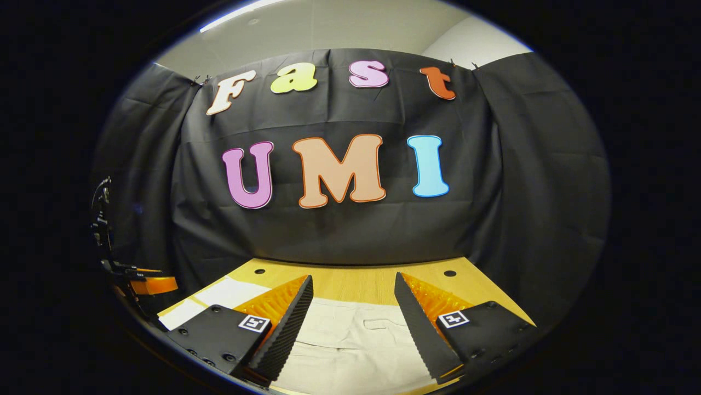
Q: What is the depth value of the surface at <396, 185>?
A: About 26.7 in.
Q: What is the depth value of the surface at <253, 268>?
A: About 28.3 in.
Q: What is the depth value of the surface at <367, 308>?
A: About 17.9 in.
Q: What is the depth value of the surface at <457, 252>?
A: About 27.6 in.
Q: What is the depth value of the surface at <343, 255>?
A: About 29.0 in.
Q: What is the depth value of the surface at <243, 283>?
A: About 22.3 in.
